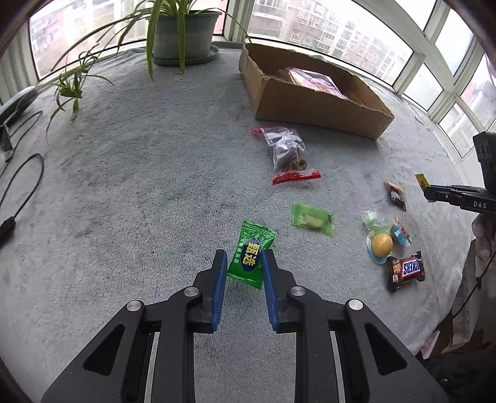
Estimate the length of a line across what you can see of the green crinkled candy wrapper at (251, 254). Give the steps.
True size ≈ 4.1 cm
Opposite edges: (243, 282), (261, 225)
Size in the image = √((261 - 243)² + (282 - 225)²) = 60 px
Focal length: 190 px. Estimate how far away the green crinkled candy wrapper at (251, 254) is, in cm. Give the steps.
Distance from the camera = focal length × true size / size in the image = 190 × 4.1 / 60 = 13.0 cm
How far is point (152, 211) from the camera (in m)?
0.15
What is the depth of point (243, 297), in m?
0.13
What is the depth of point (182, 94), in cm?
23.6
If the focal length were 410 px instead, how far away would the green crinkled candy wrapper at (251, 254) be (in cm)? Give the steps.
Distance from the camera = focal length × true size / size in the image = 410 × 4.1 / 60 = 28.0 cm
